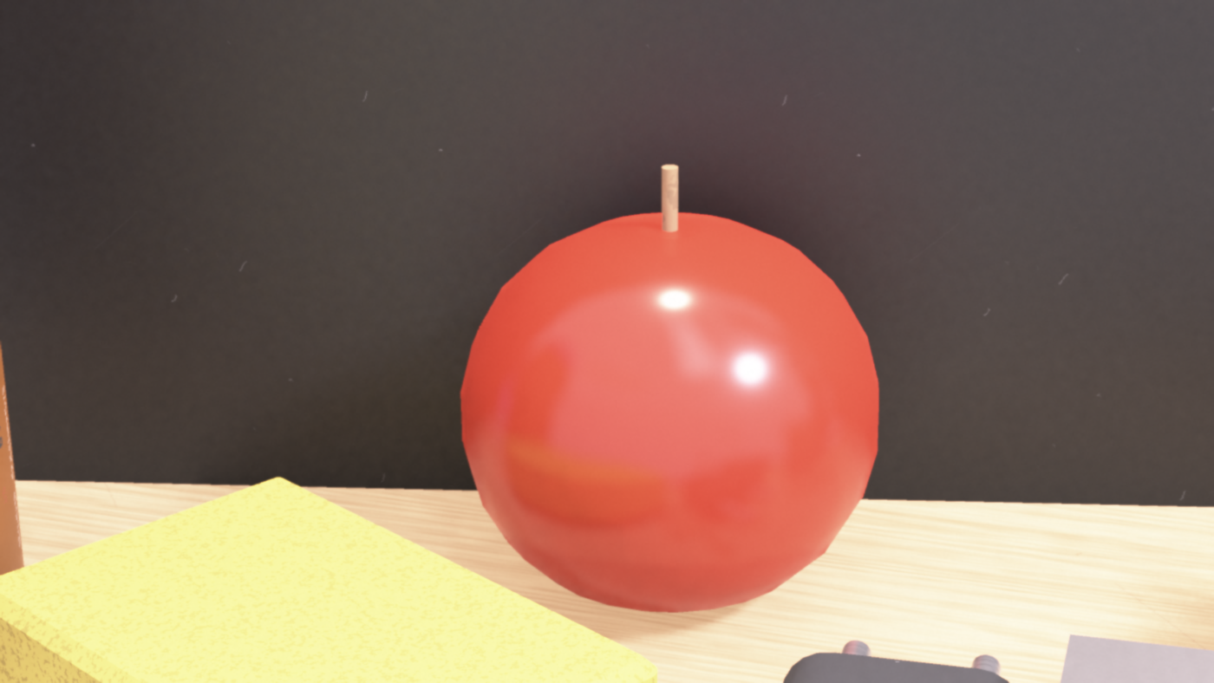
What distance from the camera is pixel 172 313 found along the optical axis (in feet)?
1.417

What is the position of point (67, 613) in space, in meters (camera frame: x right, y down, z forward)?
(-0.075, 0.038, 0.339)

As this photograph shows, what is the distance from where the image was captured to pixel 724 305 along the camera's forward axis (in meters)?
0.366

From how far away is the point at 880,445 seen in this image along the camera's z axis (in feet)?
1.413

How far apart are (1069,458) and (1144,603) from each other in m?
0.040

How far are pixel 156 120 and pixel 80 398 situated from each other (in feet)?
0.181

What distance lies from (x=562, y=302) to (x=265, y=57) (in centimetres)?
7.9

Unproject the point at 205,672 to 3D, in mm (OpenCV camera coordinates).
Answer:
(-53, 44, 322)

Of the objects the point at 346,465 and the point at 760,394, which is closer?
the point at 760,394

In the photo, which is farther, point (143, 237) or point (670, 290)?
point (143, 237)

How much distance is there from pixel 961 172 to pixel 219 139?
127 mm

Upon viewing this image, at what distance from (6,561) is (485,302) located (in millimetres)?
103

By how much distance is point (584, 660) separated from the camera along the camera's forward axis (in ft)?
1.064

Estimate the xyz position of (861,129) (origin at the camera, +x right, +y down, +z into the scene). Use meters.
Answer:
(0.043, -0.036, 0.410)

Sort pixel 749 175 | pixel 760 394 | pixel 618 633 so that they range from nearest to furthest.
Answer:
pixel 760 394, pixel 618 633, pixel 749 175

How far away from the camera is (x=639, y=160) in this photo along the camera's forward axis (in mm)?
415

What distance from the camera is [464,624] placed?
334 millimetres

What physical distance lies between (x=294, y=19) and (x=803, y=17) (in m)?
0.086

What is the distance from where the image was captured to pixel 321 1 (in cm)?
40.9

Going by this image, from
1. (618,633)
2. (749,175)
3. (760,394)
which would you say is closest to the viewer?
(760,394)

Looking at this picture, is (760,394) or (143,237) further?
(143,237)

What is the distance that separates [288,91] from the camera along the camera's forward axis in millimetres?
415

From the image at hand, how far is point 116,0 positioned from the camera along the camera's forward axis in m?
0.412
